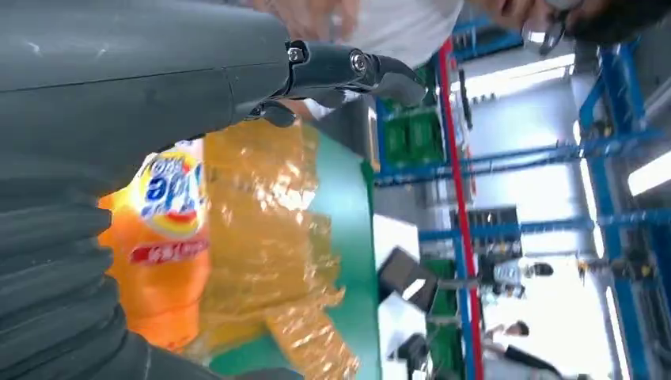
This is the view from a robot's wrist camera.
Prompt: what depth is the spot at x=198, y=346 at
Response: roughly 31.9 centimeters

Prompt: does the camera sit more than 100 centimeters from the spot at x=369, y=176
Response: no

